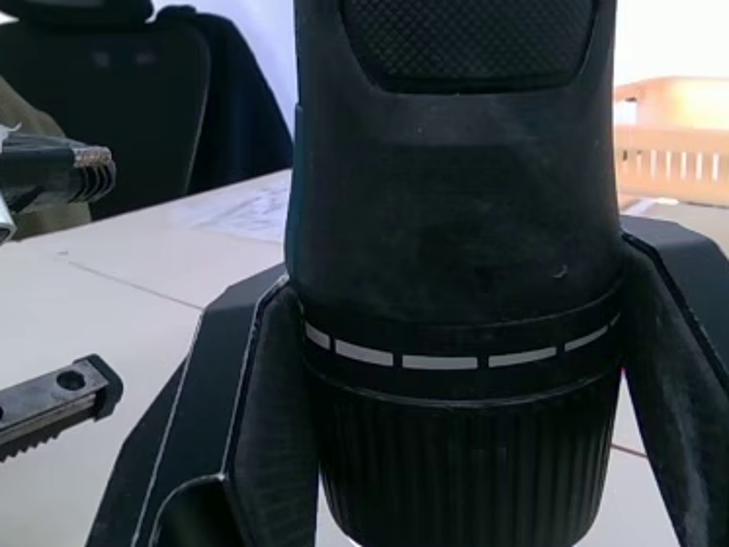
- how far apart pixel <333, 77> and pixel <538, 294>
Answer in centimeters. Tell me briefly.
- Straight-line distance, pixel <333, 77> to pixel <538, 294>: 3.0 cm.
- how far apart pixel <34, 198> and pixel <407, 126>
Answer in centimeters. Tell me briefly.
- Straight-line distance, pixel <34, 198> to pixel <407, 126>: 7.9 cm.
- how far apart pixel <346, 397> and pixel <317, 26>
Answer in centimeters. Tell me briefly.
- Straight-line distance, pixel <346, 397> to pixel <317, 26>: 3.9 cm.
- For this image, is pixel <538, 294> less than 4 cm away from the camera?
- Nope.
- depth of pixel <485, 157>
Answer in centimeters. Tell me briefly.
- Relative to the camera, pixel <485, 157> sits at a depth of 7.3 cm.
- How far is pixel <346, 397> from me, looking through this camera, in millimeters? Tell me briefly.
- The depth of pixel <346, 397> is 85 mm.
